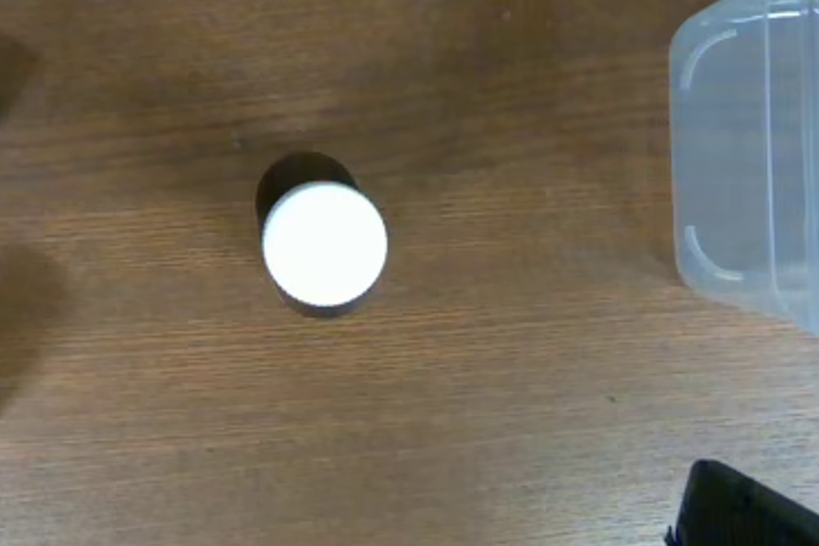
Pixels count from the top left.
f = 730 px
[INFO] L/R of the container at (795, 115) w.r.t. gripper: right
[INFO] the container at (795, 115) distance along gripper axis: 5.1 inches
